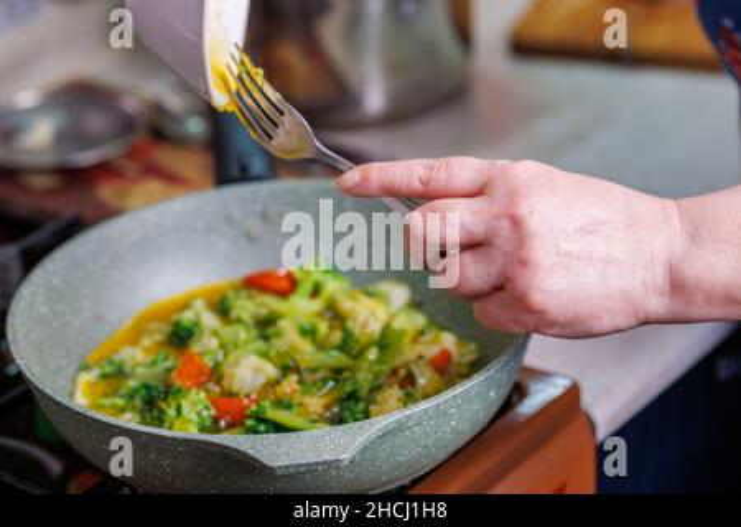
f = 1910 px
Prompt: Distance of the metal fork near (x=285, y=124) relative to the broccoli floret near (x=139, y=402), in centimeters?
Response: About 17 centimeters.

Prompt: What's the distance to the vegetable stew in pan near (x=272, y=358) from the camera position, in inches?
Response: About 40 inches.

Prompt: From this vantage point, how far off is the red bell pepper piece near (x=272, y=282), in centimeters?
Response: About 110 centimeters.

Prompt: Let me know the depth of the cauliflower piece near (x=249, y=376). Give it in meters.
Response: About 1.00 meters.

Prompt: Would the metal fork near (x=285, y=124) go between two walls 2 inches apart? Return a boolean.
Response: True

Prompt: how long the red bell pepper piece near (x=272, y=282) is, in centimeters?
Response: About 3 centimeters.

